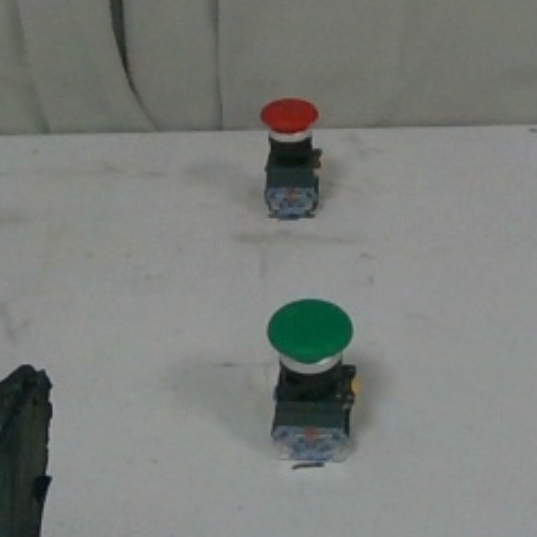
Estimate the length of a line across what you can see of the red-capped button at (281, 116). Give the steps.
True size ~ 3.7 cm
Opposite edges: (260, 116), (317, 116)
Size in pixels = 317 - 260 = 57 px
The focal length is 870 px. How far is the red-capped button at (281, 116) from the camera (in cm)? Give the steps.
Depth = focal length * true size / size in pixels = 870 * 3.7 / 57 = 56.5 cm
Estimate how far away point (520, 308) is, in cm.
51.2
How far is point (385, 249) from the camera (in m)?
0.566
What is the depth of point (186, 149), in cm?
68.5
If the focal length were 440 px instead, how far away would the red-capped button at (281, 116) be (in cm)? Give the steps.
Depth = focal length * true size / size in pixels = 440 * 3.7 / 57 = 28.6 cm
